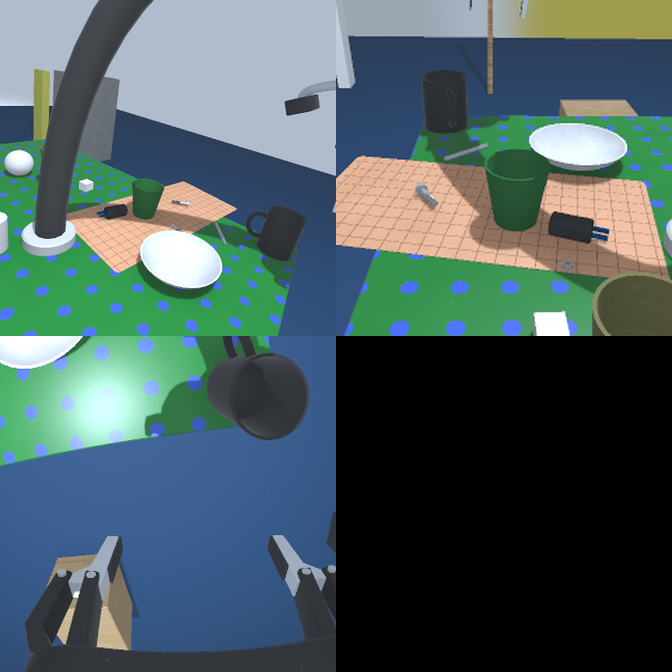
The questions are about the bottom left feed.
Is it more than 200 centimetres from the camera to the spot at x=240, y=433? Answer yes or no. No.
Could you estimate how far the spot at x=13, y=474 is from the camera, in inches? Looks like 41.0 inches.
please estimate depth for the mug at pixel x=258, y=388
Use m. Somewhere near 0.276 metres.
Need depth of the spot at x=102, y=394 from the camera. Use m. Estimated at 0.274 metres.
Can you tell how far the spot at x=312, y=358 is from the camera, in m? 0.879 metres from the camera.
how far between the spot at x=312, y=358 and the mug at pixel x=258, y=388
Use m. About 0.913 metres, straight-line.
